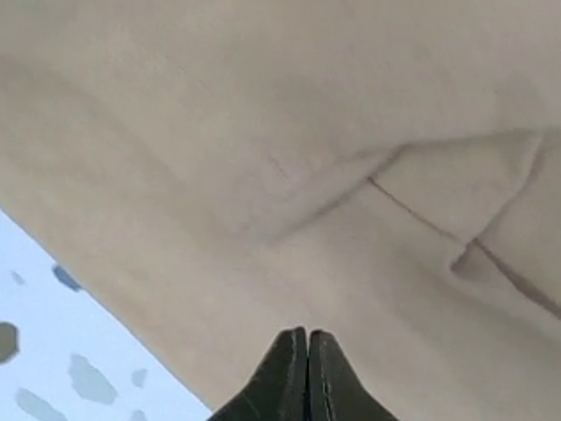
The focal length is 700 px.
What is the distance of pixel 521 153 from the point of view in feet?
0.509

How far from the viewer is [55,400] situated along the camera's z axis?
23.4cm

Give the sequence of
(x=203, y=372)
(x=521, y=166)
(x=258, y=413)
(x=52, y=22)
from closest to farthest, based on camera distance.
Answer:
(x=258, y=413) < (x=521, y=166) < (x=52, y=22) < (x=203, y=372)

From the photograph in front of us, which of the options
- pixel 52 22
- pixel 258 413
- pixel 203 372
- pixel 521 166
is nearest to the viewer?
pixel 258 413

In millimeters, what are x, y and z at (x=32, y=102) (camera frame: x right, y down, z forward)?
(-65, -28, 190)

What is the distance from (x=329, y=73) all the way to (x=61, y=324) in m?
0.119

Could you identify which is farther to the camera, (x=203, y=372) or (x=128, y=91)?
(x=203, y=372)

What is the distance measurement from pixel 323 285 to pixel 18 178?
92 millimetres

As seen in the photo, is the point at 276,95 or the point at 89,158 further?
the point at 89,158

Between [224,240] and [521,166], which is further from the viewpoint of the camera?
[224,240]

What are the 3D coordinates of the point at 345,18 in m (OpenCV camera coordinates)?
(0.015, -0.042, 0.158)

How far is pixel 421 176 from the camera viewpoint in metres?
0.166

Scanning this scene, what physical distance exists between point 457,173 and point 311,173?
35mm

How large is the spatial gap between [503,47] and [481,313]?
66mm

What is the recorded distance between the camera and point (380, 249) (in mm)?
175

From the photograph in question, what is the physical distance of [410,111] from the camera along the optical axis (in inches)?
6.23

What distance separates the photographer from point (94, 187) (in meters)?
0.195

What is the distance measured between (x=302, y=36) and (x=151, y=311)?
92 millimetres

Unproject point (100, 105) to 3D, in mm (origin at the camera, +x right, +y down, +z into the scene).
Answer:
(-46, -27, 184)

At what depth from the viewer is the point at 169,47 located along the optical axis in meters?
0.173

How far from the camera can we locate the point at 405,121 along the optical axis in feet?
0.523

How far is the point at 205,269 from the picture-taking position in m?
0.194
